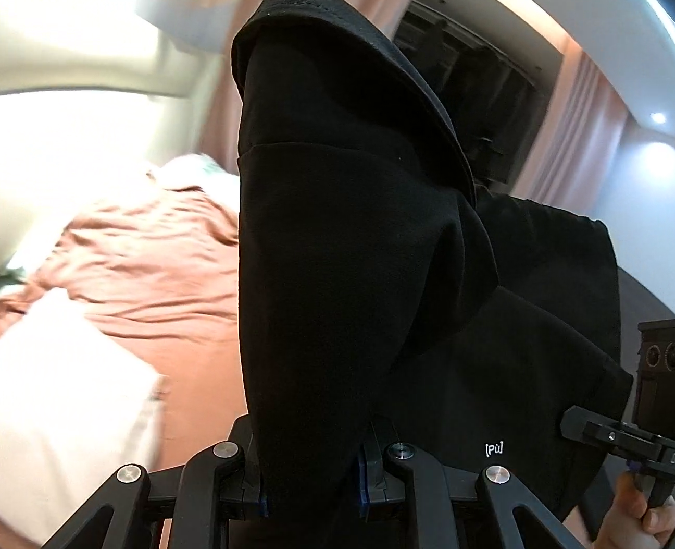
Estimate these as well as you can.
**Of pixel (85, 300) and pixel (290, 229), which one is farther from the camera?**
pixel (85, 300)

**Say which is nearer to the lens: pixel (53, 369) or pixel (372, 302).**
pixel (372, 302)

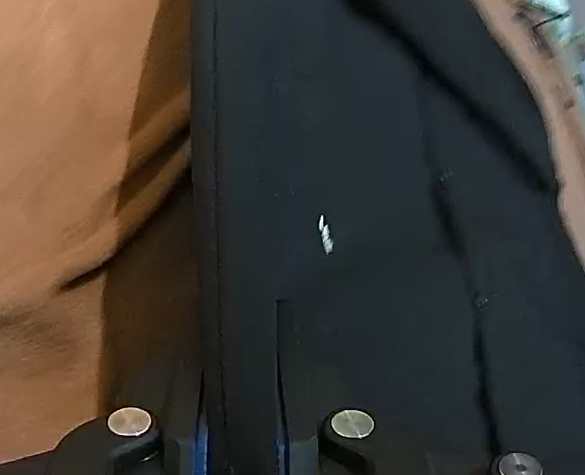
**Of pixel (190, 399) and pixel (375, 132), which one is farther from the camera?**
pixel (375, 132)

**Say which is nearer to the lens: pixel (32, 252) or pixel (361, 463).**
pixel (361, 463)

